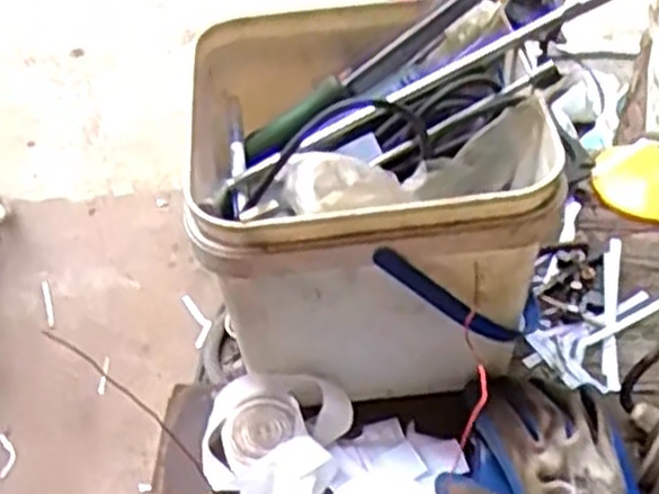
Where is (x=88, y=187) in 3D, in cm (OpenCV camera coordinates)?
(-55.4, -13.7, 196.0)

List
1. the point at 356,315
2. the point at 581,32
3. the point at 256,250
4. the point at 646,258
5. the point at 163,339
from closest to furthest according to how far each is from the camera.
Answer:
1. the point at 256,250
2. the point at 356,315
3. the point at 646,258
4. the point at 163,339
5. the point at 581,32

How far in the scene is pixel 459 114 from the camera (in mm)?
489

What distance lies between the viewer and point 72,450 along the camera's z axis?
4.516 ft

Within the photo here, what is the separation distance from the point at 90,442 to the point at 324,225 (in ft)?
3.55

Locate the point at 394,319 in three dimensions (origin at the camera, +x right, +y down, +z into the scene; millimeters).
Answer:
(38, 42, 502)

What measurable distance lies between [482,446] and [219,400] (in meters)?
0.17

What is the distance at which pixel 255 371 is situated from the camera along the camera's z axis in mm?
538

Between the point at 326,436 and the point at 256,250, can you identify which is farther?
the point at 326,436

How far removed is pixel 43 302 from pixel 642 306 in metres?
1.29

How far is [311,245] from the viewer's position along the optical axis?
17.07 inches

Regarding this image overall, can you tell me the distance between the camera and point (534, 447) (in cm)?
50.6

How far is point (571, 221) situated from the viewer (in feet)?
2.18

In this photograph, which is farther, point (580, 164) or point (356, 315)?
point (580, 164)

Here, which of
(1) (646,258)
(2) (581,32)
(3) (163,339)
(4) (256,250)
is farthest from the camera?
(2) (581,32)

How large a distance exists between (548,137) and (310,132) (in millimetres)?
134

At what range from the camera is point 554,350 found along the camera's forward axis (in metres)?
0.60

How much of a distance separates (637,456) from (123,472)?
958 millimetres

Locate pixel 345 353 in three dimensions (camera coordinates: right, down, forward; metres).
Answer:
(0.010, 0.067, 0.534)

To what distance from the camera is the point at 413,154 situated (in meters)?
0.51

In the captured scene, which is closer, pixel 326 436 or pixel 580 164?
pixel 326 436

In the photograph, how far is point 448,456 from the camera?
54.4 centimetres

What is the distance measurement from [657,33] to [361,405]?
2.743ft
